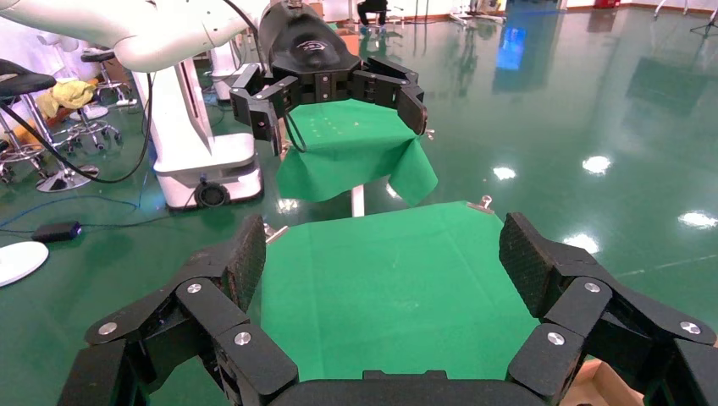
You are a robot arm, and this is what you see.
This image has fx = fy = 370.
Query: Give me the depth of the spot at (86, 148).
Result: 2.74 m.
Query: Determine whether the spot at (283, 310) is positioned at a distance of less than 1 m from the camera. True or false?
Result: True.
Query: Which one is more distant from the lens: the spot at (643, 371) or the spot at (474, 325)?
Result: The spot at (474, 325).
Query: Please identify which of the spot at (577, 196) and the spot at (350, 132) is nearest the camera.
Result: The spot at (350, 132).
